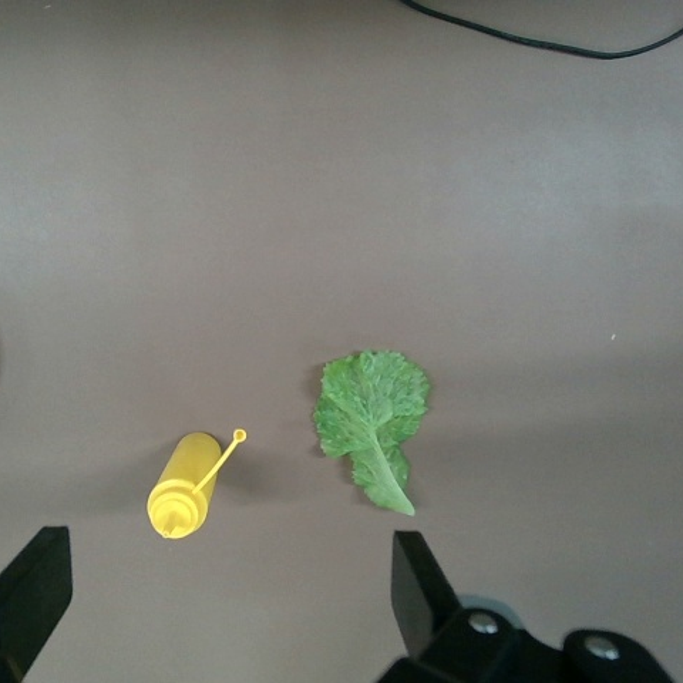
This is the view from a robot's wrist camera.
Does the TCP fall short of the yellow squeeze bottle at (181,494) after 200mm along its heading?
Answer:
yes
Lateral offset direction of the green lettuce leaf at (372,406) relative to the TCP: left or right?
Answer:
right
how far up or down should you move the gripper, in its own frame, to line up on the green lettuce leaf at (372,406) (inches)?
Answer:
1.8in down
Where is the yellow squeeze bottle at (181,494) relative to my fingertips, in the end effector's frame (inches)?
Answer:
2.3in left, 3.4in down and 10.0in forward
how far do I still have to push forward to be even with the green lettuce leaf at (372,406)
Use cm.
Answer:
38.1cm
